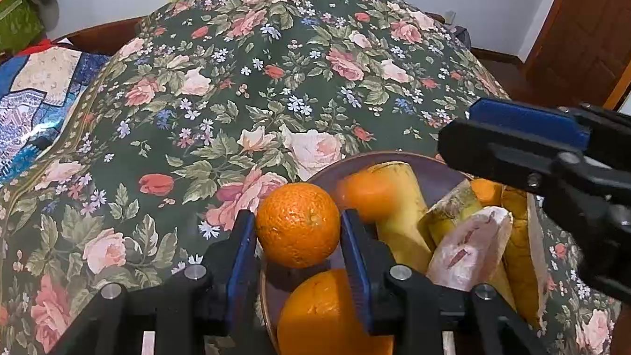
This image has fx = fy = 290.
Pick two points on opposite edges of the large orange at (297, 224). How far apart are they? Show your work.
True size ~ 3.5 cm
Opposite edges: (297, 183), (297, 267)
Size in pixels = 267 - 183 = 84 px
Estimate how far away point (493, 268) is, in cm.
10.2
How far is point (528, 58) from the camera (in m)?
1.617
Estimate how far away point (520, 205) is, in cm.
12.3
